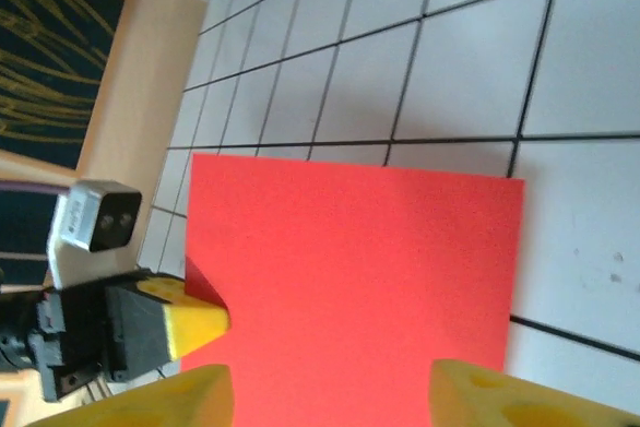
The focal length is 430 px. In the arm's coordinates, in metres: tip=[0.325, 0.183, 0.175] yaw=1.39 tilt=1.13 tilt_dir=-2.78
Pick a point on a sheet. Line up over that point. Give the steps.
Sheet: pixel (353, 309)
Going straight down, the gripper lands at: (594, 398)
Offset right in the picture ≈ -0.094 m
Offset up in the picture ≈ 0.050 m
Picture right, in the arm's axes = (cos(yaw), sin(yaw)) = (cos(1.39), sin(1.39)) = (0.180, 0.984)
Picture up, in the arm's axes = (-sin(yaw), cos(yaw)) = (-0.984, 0.180)
Move = offset right × picture right + offset up × picture up = -0.094 × (0.180, 0.984) + 0.050 × (-0.984, 0.180) = (-0.066, -0.083) m
Goal = tip + move = (0.325, 0.183) + (-0.066, -0.083) = (0.259, 0.100) m
Length of the move = √((-0.066)² + (-0.083)²) = 0.106 m
Lined up to begin with (within 0.02 m)? 0.106 ≥ 0.02, so no
